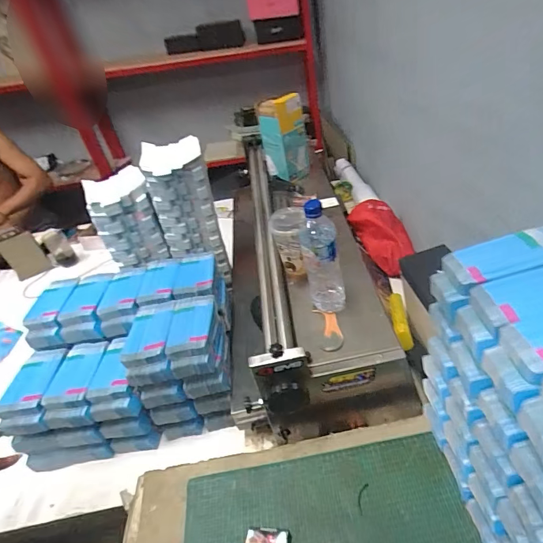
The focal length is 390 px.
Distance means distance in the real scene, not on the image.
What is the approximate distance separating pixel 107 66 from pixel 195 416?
1.701m

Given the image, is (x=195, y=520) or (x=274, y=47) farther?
(x=274, y=47)

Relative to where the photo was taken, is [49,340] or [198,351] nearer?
[198,351]

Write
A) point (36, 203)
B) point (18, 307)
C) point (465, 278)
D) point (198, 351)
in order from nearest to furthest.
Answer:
point (465, 278) → point (198, 351) → point (18, 307) → point (36, 203)

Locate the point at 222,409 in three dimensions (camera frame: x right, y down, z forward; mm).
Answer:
(-92, 282, 788)

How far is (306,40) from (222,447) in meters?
1.772

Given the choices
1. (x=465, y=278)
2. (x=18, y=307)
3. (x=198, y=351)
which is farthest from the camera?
(x=18, y=307)

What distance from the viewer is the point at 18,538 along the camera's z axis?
74.1 centimetres

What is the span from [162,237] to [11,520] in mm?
623

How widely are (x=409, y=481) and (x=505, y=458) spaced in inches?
9.37

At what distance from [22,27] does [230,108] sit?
35.23 inches

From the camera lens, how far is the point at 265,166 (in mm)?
1313

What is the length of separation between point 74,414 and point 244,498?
35.5 centimetres

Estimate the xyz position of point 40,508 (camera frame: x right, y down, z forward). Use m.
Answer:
(-0.428, 0.451, 0.774)

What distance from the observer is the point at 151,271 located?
3.074 ft

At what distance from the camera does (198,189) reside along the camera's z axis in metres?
0.920

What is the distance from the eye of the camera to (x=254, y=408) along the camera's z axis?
0.750 meters

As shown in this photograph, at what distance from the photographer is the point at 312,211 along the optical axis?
2.070 feet

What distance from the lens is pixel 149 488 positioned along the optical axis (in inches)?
26.20

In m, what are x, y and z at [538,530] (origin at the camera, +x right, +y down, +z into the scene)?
(0.266, 0.258, 0.337)

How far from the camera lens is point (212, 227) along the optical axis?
0.969 m

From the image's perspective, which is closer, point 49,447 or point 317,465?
point 317,465

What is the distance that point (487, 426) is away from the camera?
42.3cm
